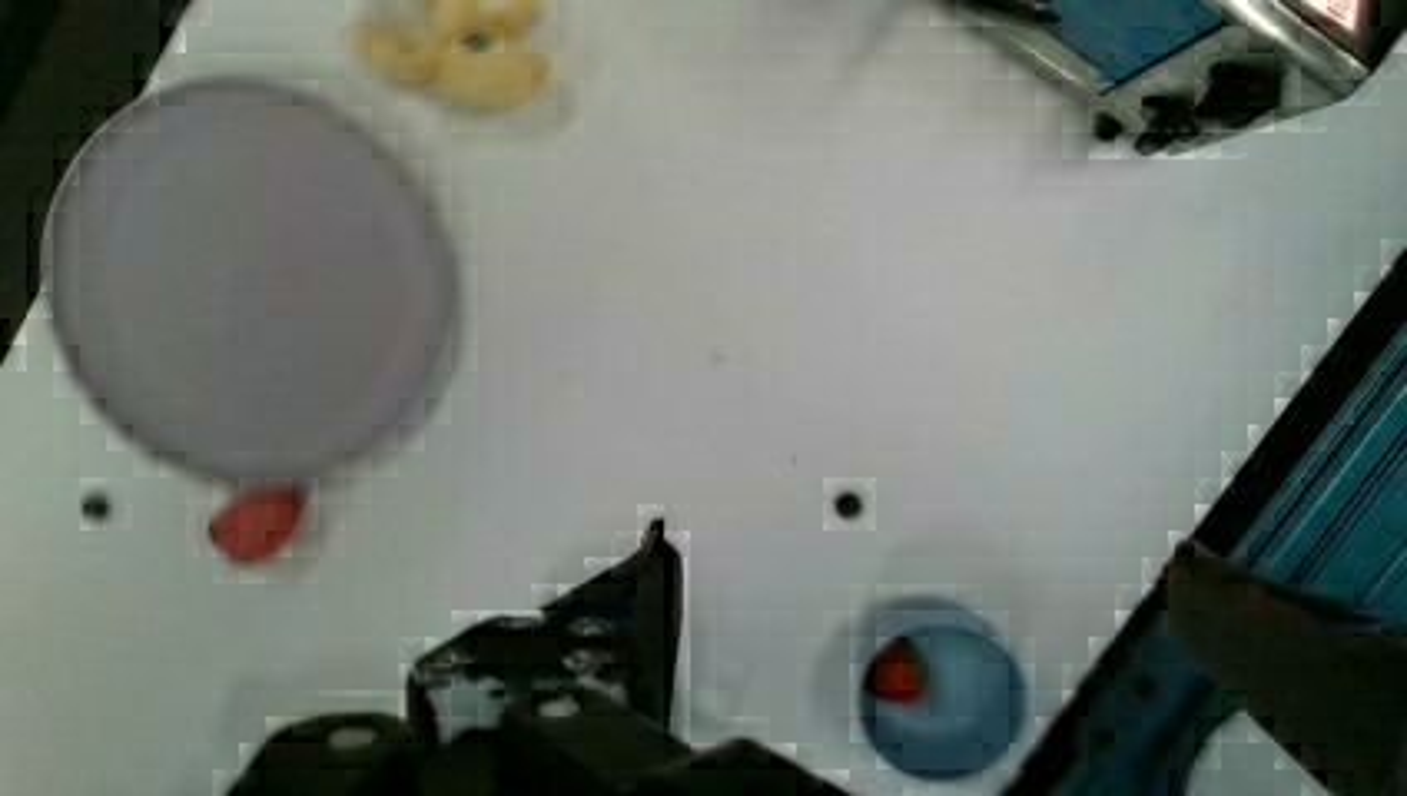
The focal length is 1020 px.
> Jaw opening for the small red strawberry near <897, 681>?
I'd put it at 0.028 metres.
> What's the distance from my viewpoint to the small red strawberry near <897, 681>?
Around 0.508 metres.
